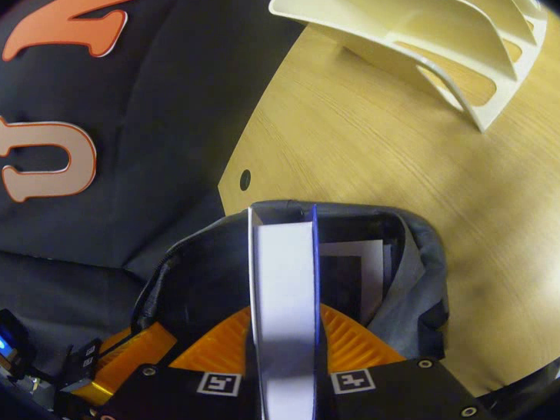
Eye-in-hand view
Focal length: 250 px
(1) I'd like the distance from the camera to the book seen at (285, 310). Use cm. Return JSON.
Solution: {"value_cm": 11.8}
(2) Is the surface at (426, 326) further away from the camera than the surface at (335, 75)? Return JSON.
Solution: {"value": false}
(3) Give the depth of the surface at (353, 35) relative to the camera. Use cm. Return JSON.
Solution: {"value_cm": 15.1}
